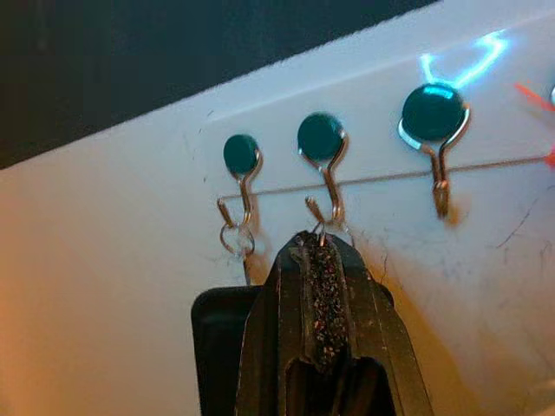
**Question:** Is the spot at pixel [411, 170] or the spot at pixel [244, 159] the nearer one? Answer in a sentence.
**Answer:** The spot at pixel [411, 170] is closer.

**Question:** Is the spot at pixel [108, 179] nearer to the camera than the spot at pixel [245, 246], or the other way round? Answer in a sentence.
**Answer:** The spot at pixel [245, 246] is nearer the lens.

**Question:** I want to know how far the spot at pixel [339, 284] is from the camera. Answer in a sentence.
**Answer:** I'd say 8.0 cm.

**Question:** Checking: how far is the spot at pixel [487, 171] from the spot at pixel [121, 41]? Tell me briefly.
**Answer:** About 21.2 cm, straight-line.

